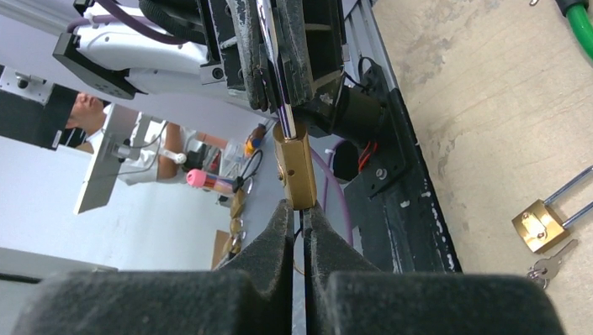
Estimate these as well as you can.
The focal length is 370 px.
Question: How far from the camera would you say the point at (35, 15) is?
Answer: 24.8 in

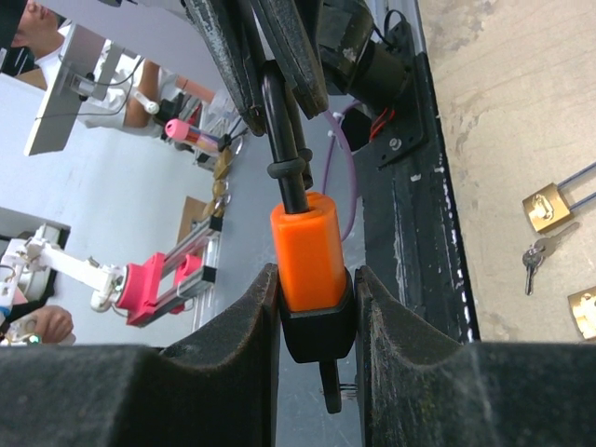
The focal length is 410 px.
Question: How far from the camera would you say the point at (219, 77) is?
Answer: 38.4 in

